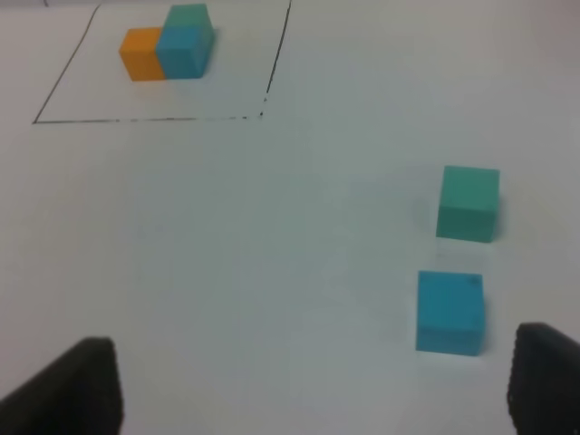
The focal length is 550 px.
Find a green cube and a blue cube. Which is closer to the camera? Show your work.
Green cube: pixel (468, 204), depth ≈ 39.3 cm
Blue cube: pixel (450, 311), depth ≈ 34.9 cm
Depths: 34.9 < 39.3
Answer: blue cube
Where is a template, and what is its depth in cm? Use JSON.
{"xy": [169, 43], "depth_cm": 55.9}
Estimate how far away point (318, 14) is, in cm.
63.4
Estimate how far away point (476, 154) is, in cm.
47.3
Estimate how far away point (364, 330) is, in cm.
38.5
